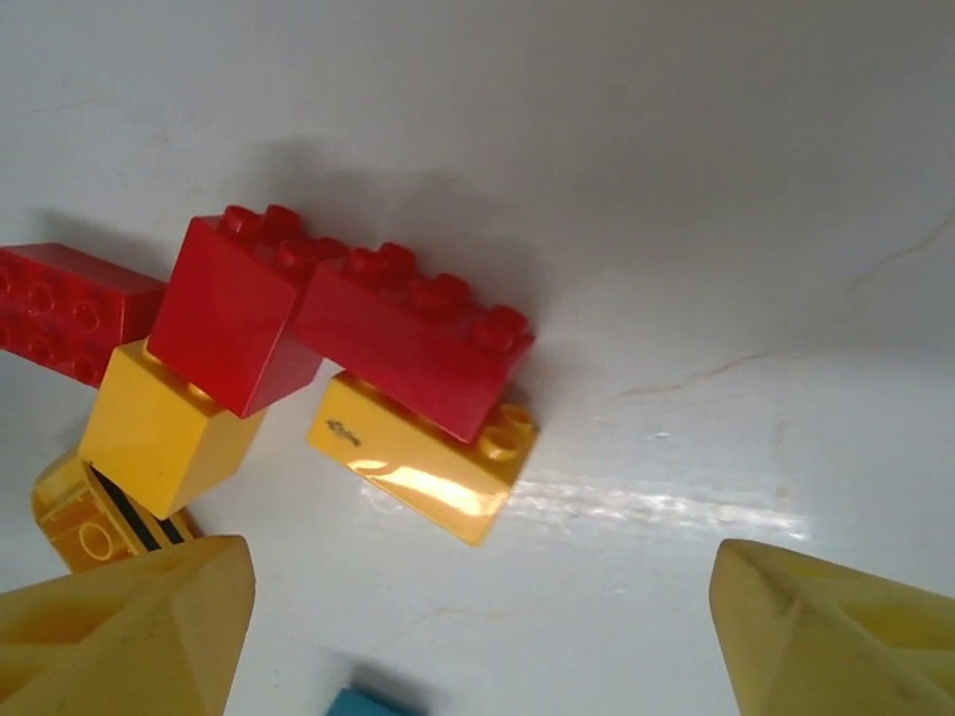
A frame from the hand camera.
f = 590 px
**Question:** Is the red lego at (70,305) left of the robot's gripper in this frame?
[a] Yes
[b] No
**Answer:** a

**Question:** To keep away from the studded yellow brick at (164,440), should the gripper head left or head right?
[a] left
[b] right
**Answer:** b

